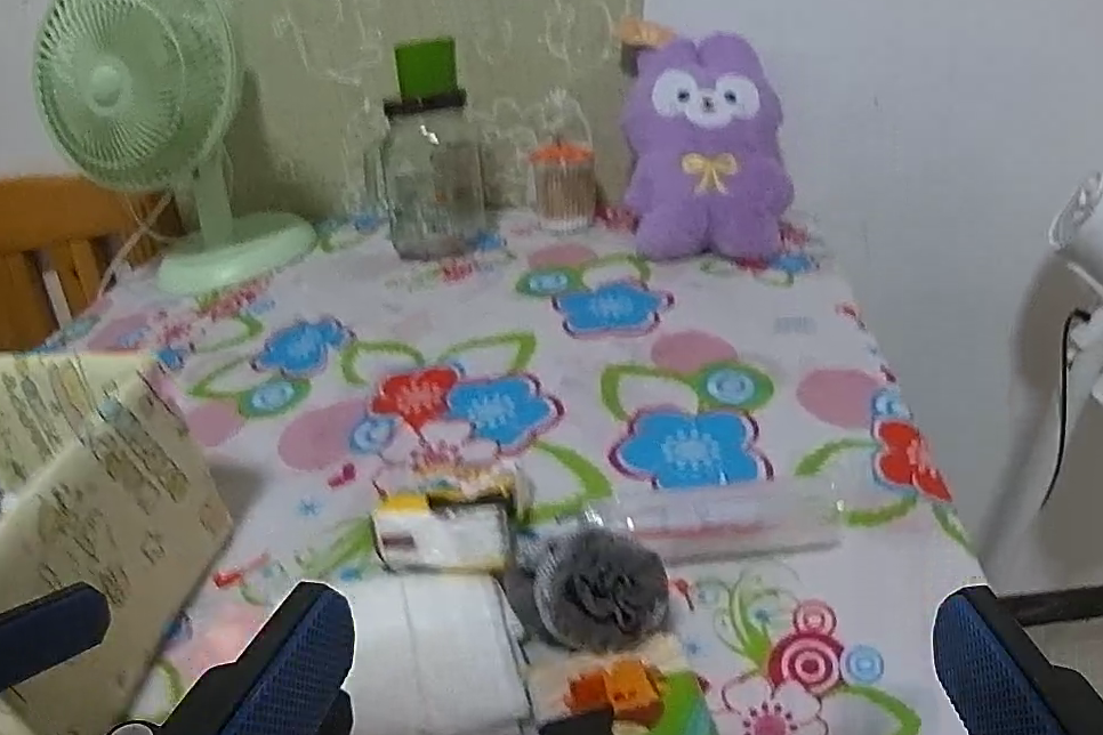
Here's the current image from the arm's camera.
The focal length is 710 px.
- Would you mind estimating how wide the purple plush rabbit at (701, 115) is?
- 12.1 centimeters.
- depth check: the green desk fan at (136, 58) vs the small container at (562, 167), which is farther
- The small container.
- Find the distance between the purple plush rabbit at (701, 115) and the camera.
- 54.7 centimeters.
